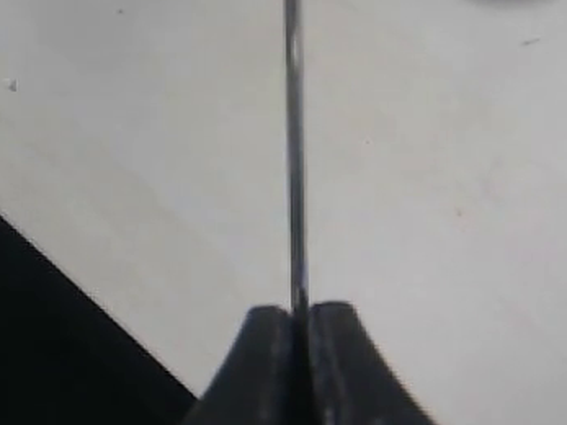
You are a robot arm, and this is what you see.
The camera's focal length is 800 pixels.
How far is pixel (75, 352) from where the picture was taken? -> 393 millimetres
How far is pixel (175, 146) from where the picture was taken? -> 261 millimetres
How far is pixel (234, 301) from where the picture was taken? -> 270 millimetres
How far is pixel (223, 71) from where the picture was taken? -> 253 millimetres
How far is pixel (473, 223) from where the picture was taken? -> 251 millimetres
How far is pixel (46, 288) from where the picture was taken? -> 403 millimetres
